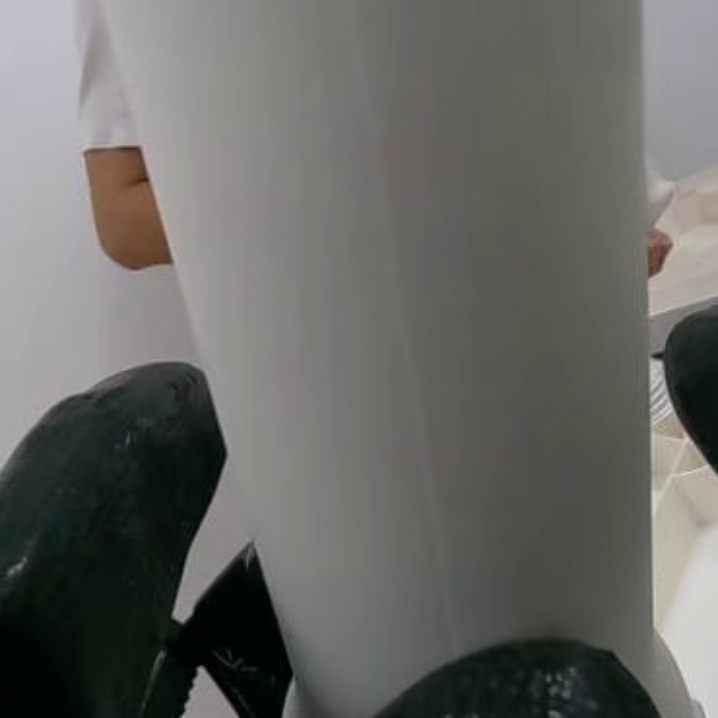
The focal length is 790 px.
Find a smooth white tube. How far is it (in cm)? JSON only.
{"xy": [375, 26], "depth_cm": 5.6}
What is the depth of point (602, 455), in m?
0.07
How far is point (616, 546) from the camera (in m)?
0.07
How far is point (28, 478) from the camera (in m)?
0.07
